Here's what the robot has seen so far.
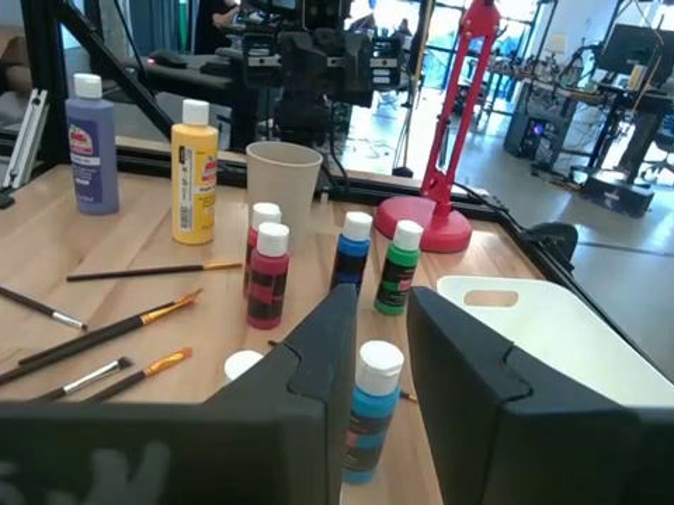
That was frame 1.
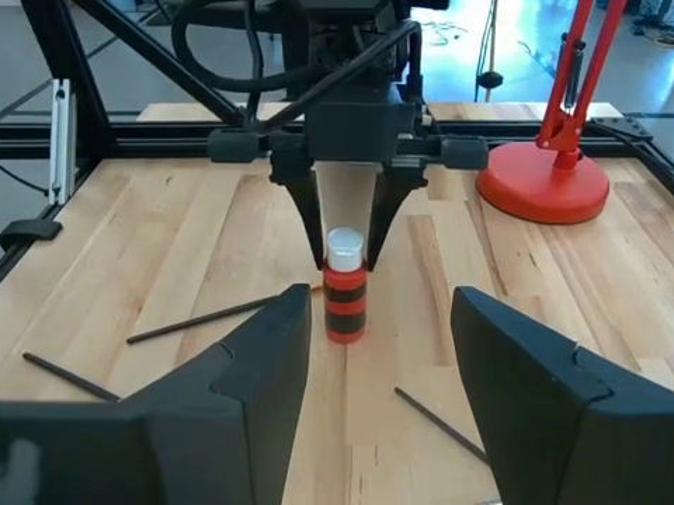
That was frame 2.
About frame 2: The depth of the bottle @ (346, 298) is 0.34m.
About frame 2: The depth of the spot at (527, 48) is 3.49m.
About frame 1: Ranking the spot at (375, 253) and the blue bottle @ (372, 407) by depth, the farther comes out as the spot at (375, 253).
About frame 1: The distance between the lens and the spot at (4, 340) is 0.37m.
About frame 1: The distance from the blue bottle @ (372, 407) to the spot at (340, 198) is 0.52m.
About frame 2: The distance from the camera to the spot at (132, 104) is 2.75m.
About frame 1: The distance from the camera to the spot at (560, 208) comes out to 3.75m.
